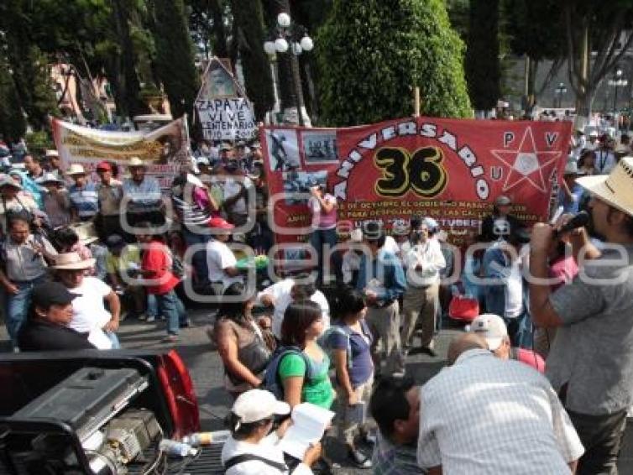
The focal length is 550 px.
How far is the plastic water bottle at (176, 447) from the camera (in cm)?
300.8
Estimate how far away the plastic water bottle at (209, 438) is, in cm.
315.6
